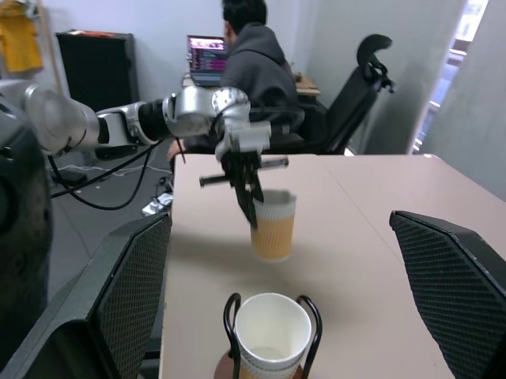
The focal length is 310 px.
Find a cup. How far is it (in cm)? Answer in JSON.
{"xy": [273, 228], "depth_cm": 42.4}
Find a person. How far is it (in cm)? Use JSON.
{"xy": [254, 68], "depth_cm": 122.1}
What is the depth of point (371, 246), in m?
0.537
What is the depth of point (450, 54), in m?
1.064
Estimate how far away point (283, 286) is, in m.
0.446
